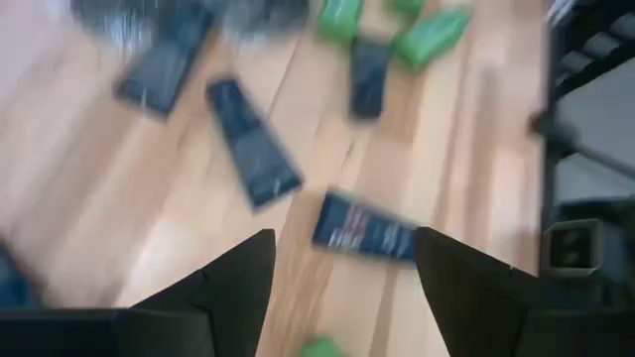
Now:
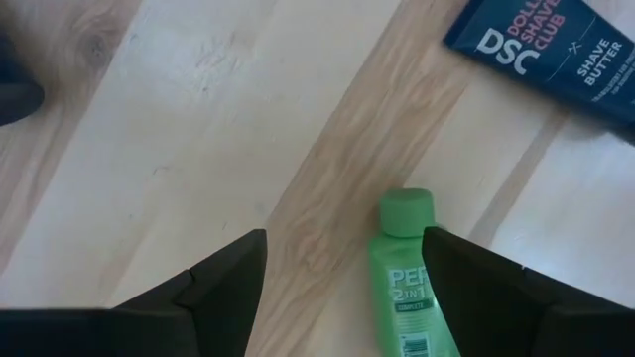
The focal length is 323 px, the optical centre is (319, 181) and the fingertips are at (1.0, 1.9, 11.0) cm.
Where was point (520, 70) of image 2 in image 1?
[357, 246]
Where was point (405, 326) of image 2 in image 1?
out of view
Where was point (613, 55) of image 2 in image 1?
[396, 231]
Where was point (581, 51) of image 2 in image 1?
[381, 230]
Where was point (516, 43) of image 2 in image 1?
[350, 232]
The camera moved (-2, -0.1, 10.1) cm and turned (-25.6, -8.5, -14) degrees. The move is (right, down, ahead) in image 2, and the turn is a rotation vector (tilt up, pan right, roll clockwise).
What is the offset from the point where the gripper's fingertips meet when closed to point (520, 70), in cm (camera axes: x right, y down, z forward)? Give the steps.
Match in image 1: (357, 246)
Lens distortion: small
Corrected for the turn = (357, 246) rotated by (25.6, 8.5, 14) degrees = (408, 114)
Disparity in x = 408 - 520 = -112 px
Pixels from centre = 408 - 319 = 89 px
Depth = (focal length · move right - pixels from centre · move ahead) / disparity = (323 · (-2) - 89 · 10.1) / (-112) = (-646 - 898.9) / (-112) = -1544.9 / (-112) = 13.8 cm
Right of the camera = (x - centre x) · depth / focal length = (520 - 319) · 13.8 / 323 = 8.6 cm
Down from the camera = (y - centre y) · depth / focal length = (70 - 181) · 13.8 / 323 = -4.7 cm
Offset = (right, down, depth) - fingertips = (8.6, -4.7, 13.8) - (1.0, 1.9, 11.0) = (7.6, -6.6, 2.8) cm
Between the fingers? no
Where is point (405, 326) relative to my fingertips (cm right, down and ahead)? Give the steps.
Match in image 1: out of view, so can't triangulate
Depth ≈ 13.6 cm
Right of the camera = (x - centre x) · depth / focal length = (405 - 319) · 13.6 / 323 = 3.6 cm
Down from the camera = (y - centre y) · depth / focal length = (326 - 181) · 13.6 / 323 = 6.1 cm
Offset = (right, down, depth) - fingertips = (3.6, 6.1, 13.6) - (1.0, 1.9, 11.0) = (2.6, 4.2, 2.6) cm
Between the fingers? no
